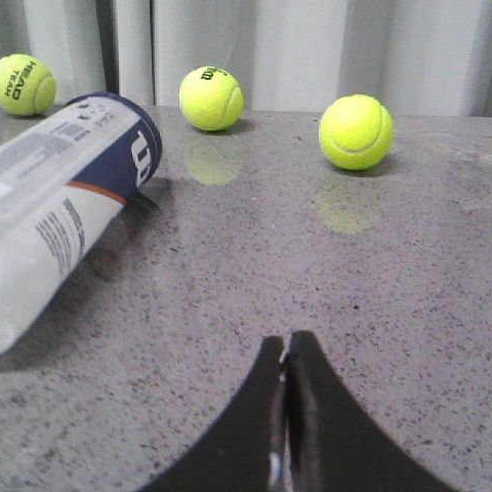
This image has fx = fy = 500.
The width across the Wilson tennis ball located at (356, 132) works out to six centimetres.
